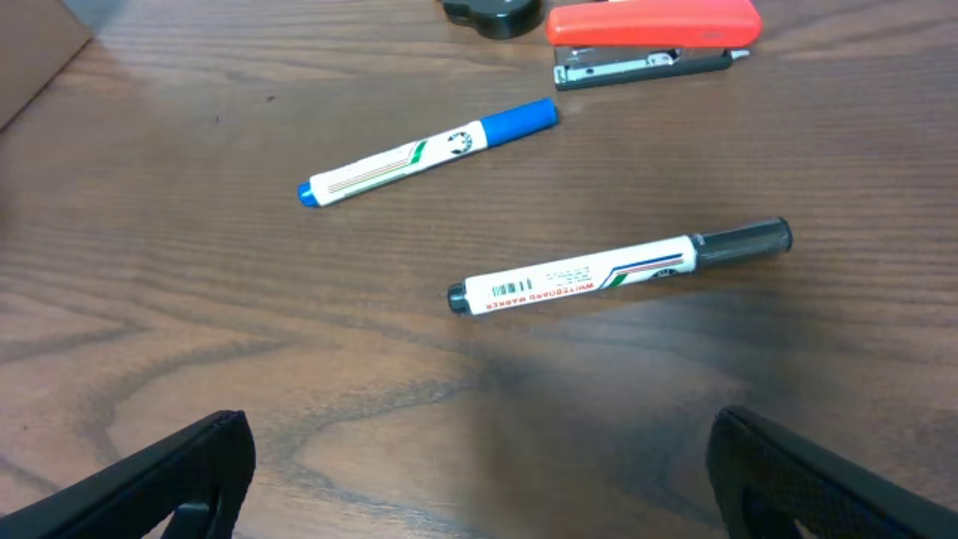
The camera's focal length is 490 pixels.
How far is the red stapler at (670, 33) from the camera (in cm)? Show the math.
Physical size ≈ 9.8 cm
Edges: (556, 49), (761, 22)
Apparent size = √((761 − 556)² + (49 − 22)²) = 207 px
Distance = focal length × physical size ÷ apparent size = 490 × 9.8 ÷ 207 = 23.2 cm
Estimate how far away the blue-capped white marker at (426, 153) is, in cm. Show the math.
Physical size ≈ 13.8 cm
Edges: (300, 197), (555, 110)
Apparent size = √((555 − 300)² + (197 − 110)²) = 269 px
Distance = focal length × physical size ÷ apparent size = 490 × 13.8 ÷ 269 = 25.1 cm
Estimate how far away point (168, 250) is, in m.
0.26
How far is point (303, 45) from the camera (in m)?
0.34
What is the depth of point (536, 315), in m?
0.21
